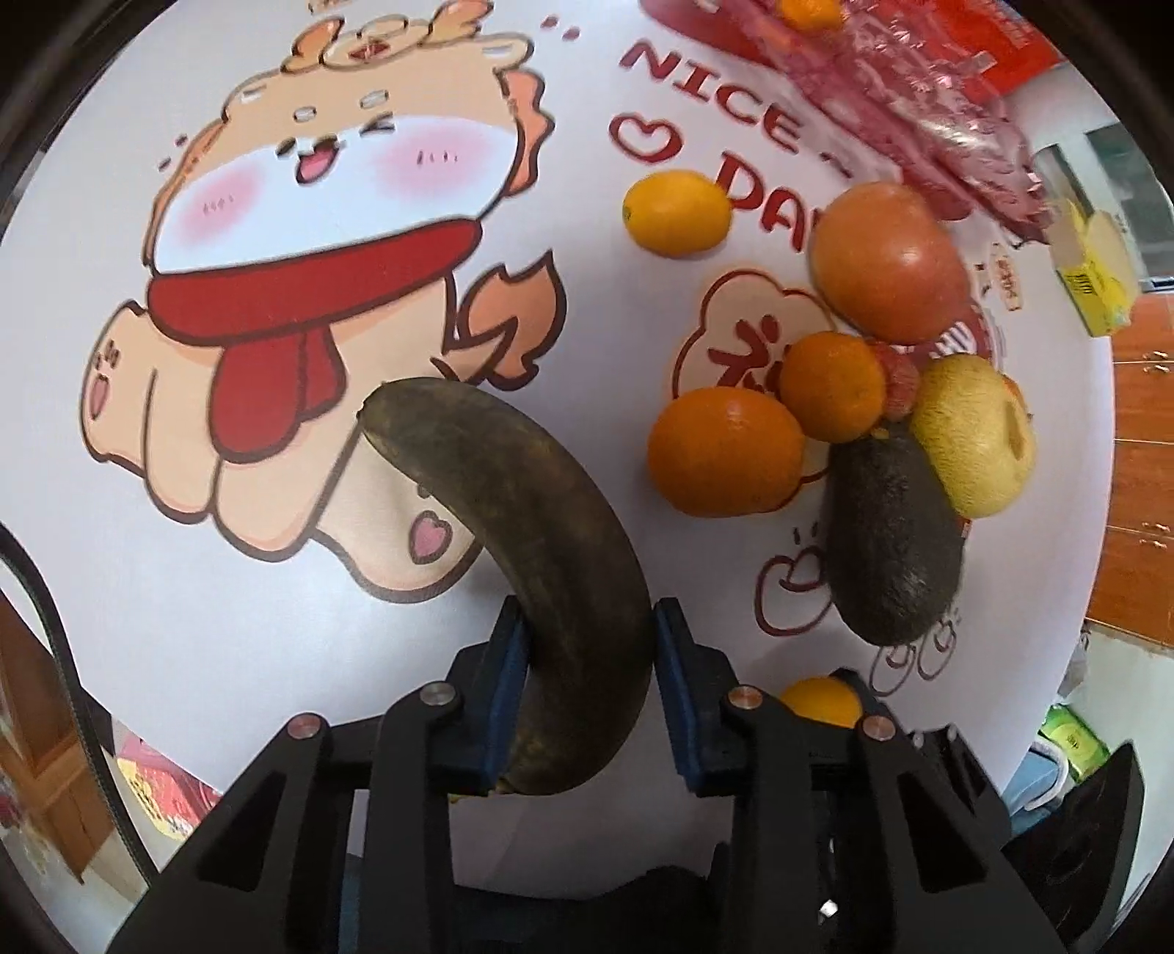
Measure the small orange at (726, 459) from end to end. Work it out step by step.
Real size ≈ 3.6 cm
Opposite edges: (726, 387), (726, 516)
Apparent size = 516 - 387 = 129 px
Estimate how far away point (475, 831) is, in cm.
15.2
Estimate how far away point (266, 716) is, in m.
0.132
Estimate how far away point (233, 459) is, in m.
0.122
